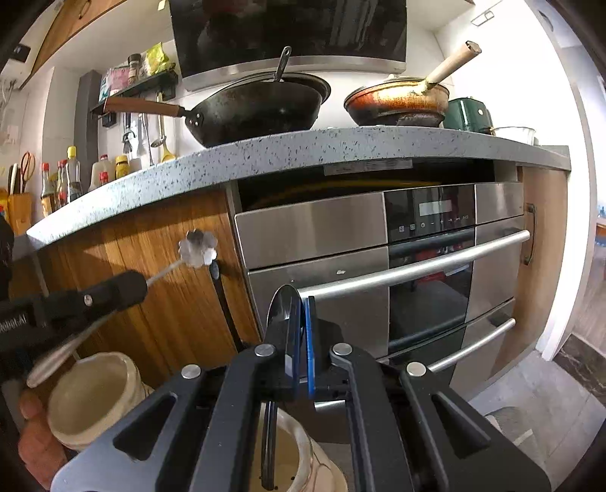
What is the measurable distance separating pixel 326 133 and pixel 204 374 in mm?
256

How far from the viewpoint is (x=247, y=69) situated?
0.649 m

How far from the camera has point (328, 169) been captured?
0.390 metres

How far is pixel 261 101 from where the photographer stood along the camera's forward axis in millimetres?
397

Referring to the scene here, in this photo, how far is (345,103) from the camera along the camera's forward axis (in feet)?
1.825

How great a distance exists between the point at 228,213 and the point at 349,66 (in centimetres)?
85.0

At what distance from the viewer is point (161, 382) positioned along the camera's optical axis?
33.3 centimetres

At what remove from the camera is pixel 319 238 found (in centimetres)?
30.3

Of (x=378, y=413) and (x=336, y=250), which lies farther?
(x=336, y=250)

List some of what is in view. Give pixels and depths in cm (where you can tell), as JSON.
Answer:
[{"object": "black wok", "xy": [257, 109], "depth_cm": 40.6}, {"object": "speckled counter", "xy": [303, 151], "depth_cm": 24.6}, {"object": "wooden cabinet", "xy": [182, 303], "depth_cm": 30.2}, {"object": "frying pan", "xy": [397, 100], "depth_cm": 43.8}, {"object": "steel oven", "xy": [379, 265]}, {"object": "black spoon", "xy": [282, 314]}]

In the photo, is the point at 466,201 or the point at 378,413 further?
the point at 466,201

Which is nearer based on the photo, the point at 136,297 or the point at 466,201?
the point at 136,297

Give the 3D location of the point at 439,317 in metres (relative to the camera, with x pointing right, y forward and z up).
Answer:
(0.262, 0.368, -0.130)

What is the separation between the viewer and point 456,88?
0.762m

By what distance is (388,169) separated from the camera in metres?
0.401

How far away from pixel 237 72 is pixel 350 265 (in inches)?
31.68

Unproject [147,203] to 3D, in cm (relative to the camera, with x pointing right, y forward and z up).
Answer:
(-18.7, 23.7, 5.5)

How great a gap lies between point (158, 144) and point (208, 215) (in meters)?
0.633
